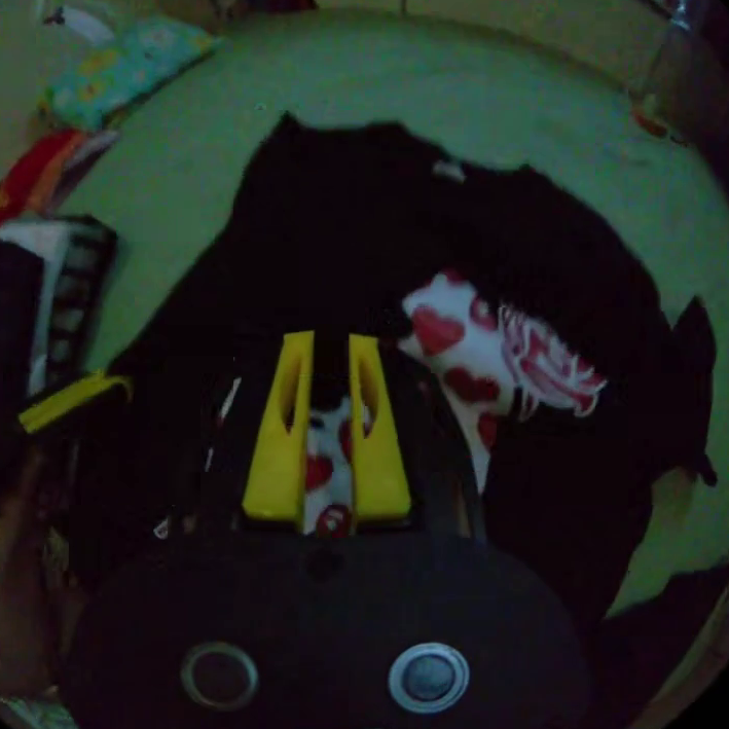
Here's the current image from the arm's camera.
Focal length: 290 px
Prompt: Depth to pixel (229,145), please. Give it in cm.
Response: It's 36.4 cm away.

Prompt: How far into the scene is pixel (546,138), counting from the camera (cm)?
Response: It's roughly 36.1 cm from the lens.

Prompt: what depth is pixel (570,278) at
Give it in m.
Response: It's roughly 0.246 m from the lens.

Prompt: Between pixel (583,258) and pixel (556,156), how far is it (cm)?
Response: Just about 26.8 cm.

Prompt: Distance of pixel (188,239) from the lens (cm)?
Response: I'd say 32.0 cm.

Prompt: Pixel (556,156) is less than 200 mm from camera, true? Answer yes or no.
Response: No.

